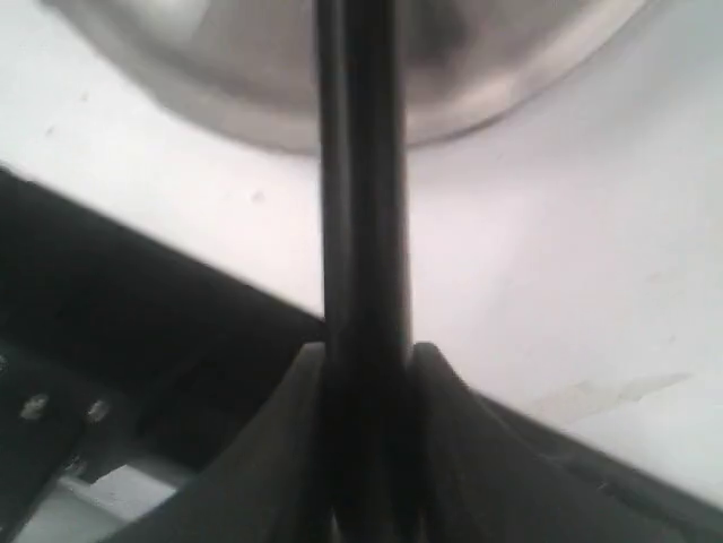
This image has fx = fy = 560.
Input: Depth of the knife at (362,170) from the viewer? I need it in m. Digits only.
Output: 0.099
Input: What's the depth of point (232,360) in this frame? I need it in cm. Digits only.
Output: 26.5
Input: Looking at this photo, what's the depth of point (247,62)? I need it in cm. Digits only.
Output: 20.7
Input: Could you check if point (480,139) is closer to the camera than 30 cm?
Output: Yep
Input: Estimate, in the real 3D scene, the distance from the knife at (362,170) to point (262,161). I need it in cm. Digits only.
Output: 13.2
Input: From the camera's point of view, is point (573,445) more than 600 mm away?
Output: Nope
